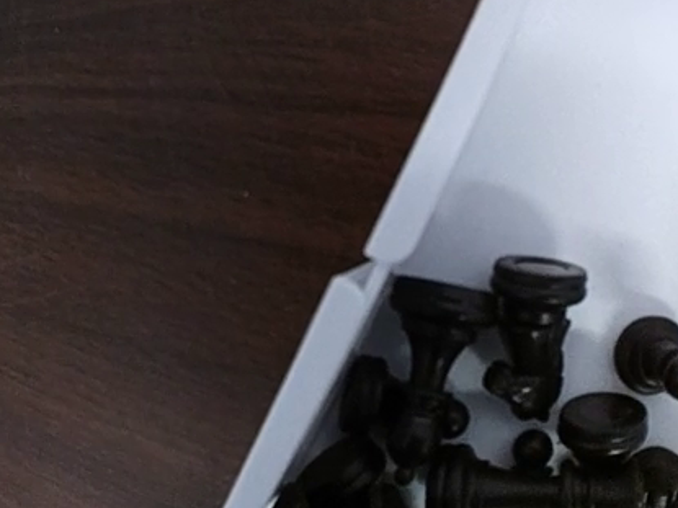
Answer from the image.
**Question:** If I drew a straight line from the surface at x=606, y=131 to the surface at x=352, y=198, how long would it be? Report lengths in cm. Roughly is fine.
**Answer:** My estimate is 5 cm.

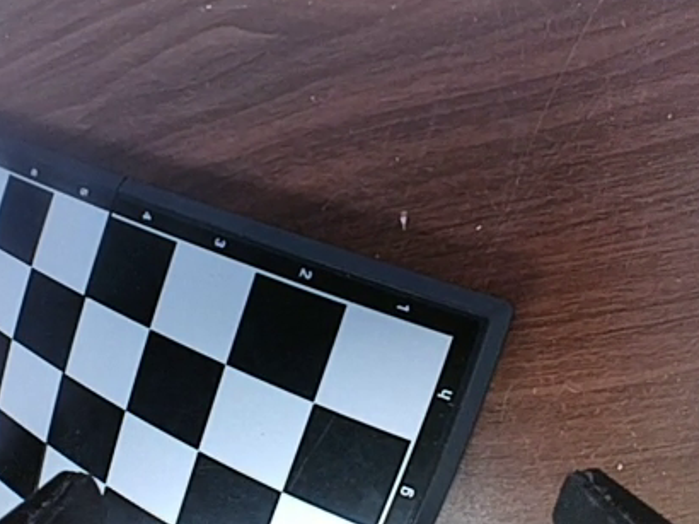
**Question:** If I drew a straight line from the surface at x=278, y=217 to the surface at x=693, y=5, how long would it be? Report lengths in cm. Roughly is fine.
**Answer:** My estimate is 17 cm.

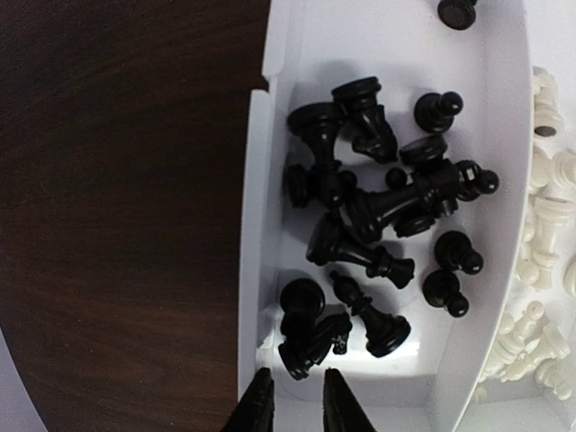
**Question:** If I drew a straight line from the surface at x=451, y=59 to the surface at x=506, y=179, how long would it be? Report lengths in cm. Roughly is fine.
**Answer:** My estimate is 5 cm.

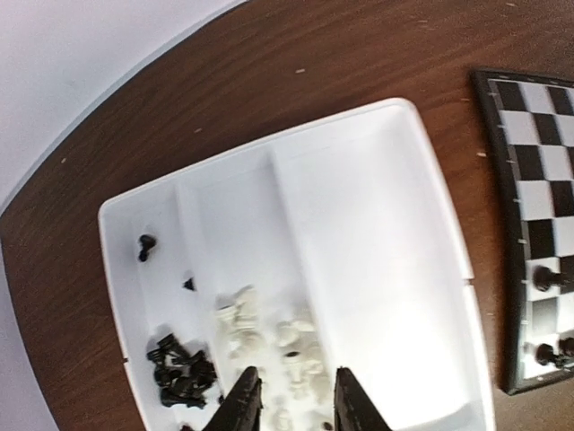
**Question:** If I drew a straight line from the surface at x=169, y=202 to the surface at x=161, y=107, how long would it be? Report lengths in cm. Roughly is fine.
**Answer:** My estimate is 11 cm.

